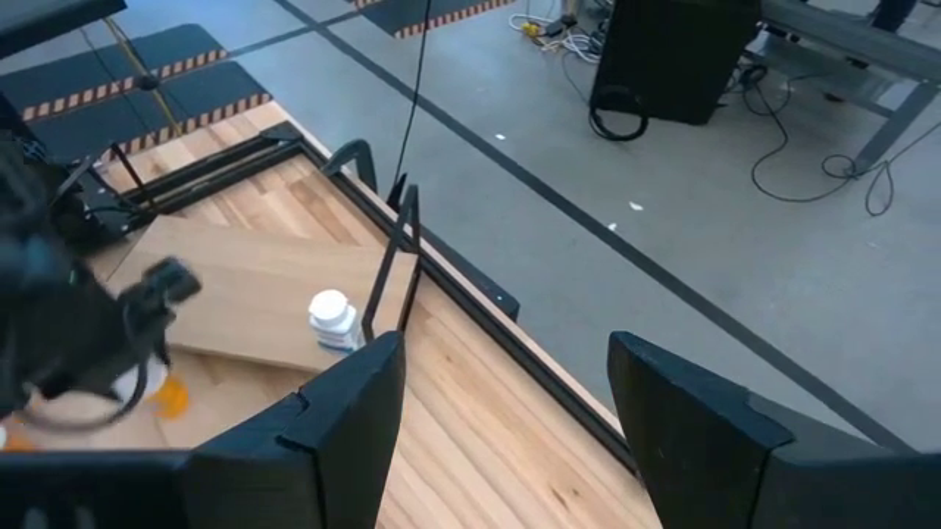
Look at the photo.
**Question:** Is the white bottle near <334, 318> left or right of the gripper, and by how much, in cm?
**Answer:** 15.6 centimeters to the left to line up with the white bottle near <334, 318>.

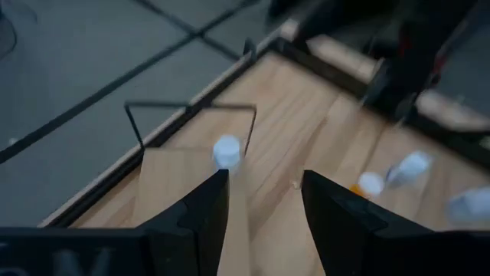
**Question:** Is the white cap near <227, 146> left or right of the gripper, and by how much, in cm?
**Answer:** 4.3 centimeters to the left to line up with the white cap near <227, 146>.

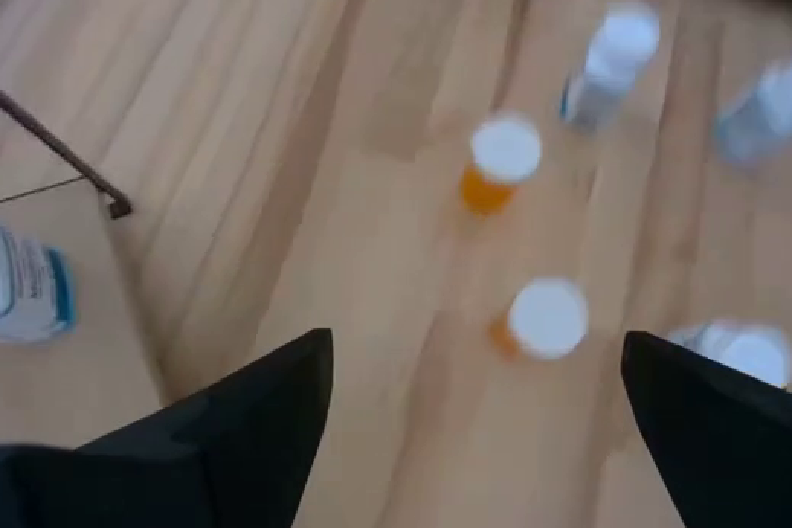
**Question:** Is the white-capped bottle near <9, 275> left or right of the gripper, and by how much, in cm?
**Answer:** 21.0 centimeters to the left to line up with the white-capped bottle near <9, 275>.

